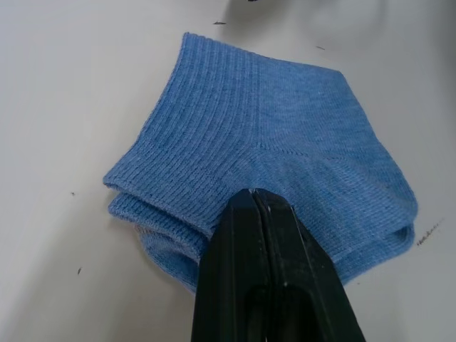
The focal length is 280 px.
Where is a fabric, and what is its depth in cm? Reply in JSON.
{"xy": [241, 119], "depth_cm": 11.6}
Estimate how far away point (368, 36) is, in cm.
17.4
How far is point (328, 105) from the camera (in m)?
0.131
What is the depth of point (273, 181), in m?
0.102
